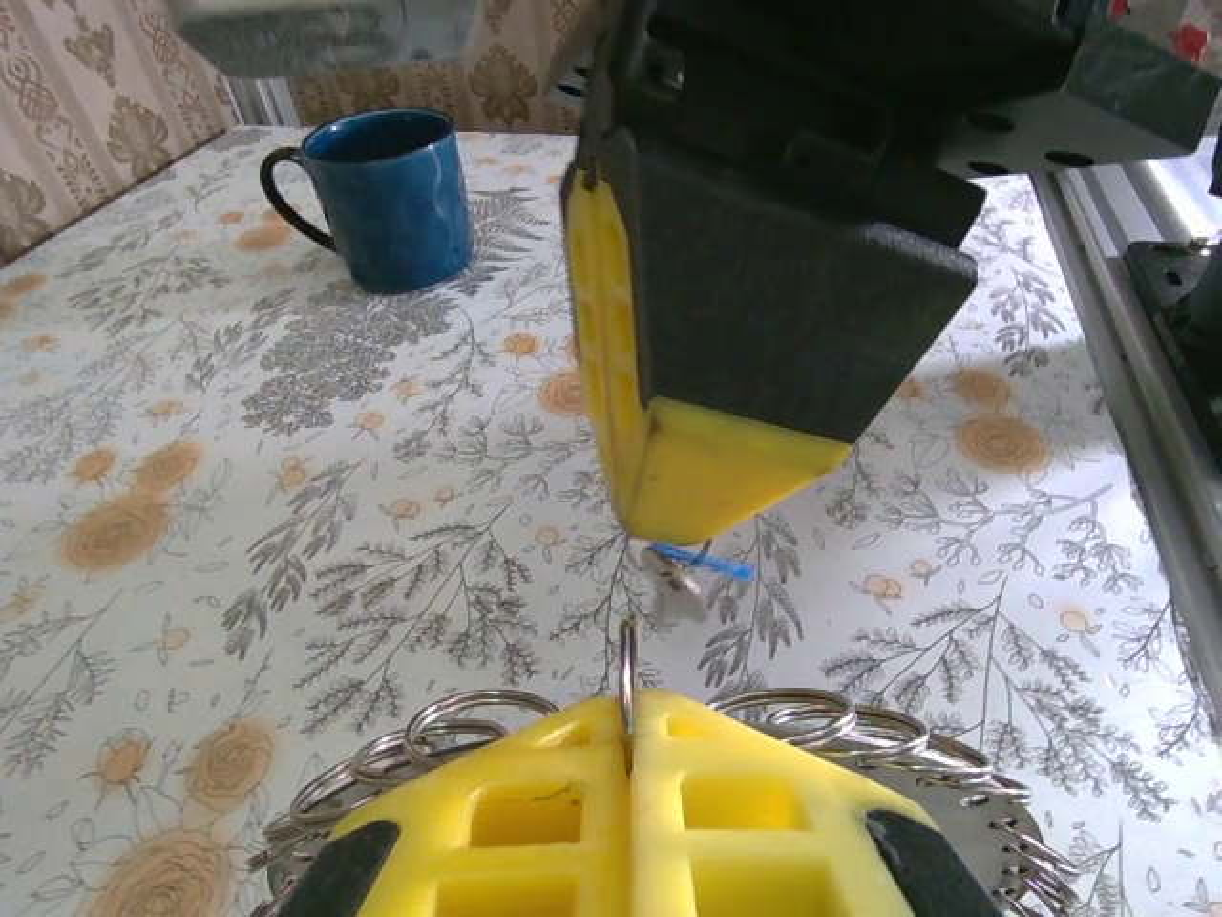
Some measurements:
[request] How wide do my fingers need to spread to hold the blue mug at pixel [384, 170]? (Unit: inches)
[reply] 4.5 inches
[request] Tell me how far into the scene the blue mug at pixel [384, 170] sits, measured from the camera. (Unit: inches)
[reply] 15.8 inches
